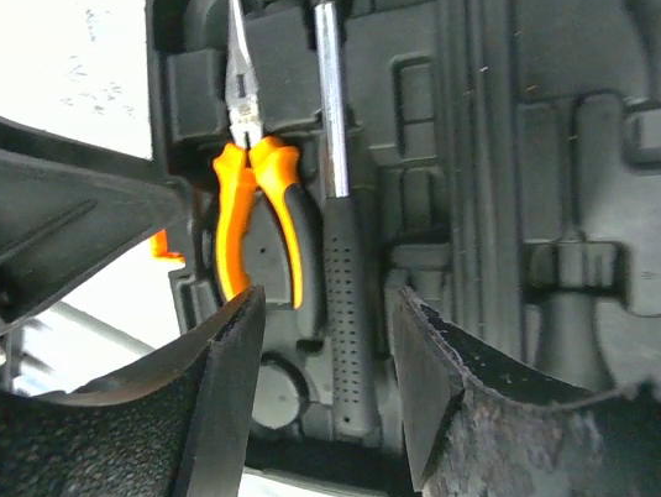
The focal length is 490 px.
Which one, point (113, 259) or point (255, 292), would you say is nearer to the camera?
point (255, 292)

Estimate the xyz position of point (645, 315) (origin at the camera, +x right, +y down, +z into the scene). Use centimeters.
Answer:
(11.2, 2.4, 17.1)

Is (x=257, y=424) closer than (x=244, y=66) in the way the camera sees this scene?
No

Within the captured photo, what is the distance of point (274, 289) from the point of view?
229 millimetres

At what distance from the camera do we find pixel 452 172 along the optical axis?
0.180 metres

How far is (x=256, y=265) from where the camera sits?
0.769 feet

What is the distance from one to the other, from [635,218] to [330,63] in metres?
0.126

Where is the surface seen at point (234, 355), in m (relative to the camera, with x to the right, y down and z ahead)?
(-0.020, 0.022, 0.102)

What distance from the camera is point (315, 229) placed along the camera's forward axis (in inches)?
8.58

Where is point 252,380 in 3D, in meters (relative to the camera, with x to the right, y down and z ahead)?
(-0.020, 0.033, 0.124)

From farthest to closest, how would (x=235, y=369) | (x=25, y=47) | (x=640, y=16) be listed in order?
(x=25, y=47) → (x=640, y=16) → (x=235, y=369)

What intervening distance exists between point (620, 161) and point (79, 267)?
0.671 feet

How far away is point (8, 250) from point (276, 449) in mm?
155

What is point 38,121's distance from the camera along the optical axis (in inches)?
11.89

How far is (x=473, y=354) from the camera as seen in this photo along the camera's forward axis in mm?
91

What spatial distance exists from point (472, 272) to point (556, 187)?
0.043 metres

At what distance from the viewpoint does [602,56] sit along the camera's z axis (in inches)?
6.60

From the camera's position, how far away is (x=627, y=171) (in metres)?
0.166

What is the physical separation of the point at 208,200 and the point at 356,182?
73mm

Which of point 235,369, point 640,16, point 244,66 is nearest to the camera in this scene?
point 235,369

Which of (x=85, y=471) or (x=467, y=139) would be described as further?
(x=467, y=139)

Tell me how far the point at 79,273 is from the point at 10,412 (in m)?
0.166

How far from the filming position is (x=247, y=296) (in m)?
0.133
